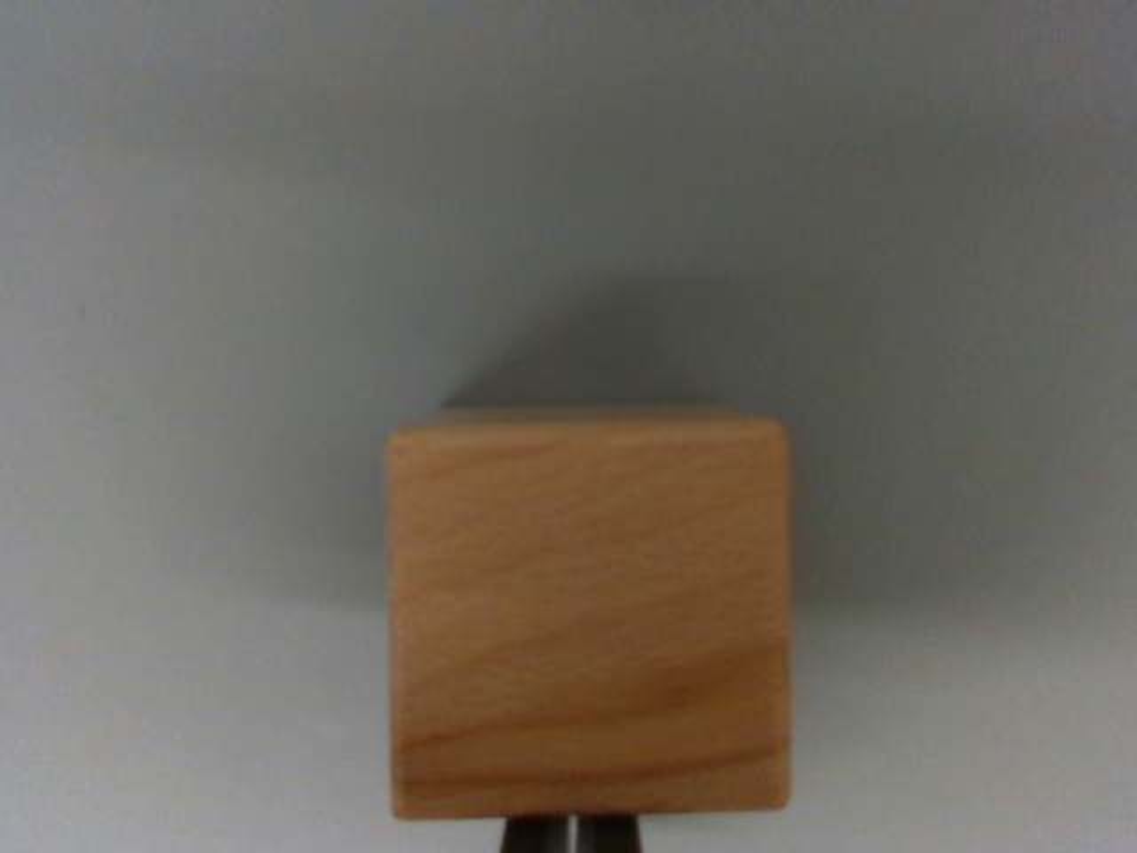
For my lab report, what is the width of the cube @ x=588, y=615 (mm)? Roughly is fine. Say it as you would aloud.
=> forty-three millimetres
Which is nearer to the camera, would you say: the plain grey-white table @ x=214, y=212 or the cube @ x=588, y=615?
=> the cube
